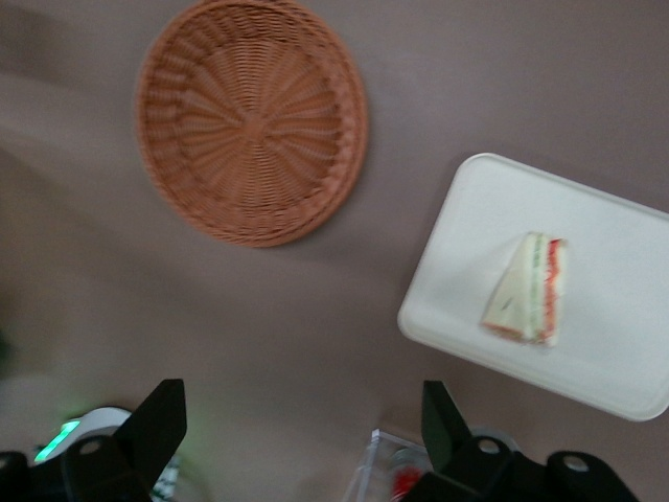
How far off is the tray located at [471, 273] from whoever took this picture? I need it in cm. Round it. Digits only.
54

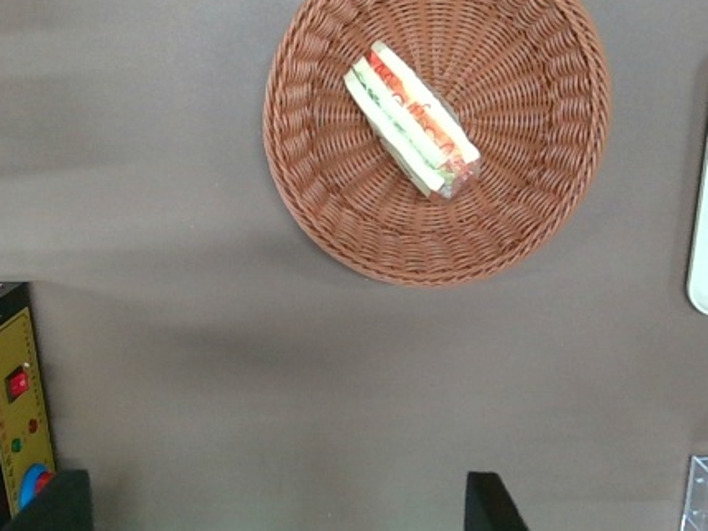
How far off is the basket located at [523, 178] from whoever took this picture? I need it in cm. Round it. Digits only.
60

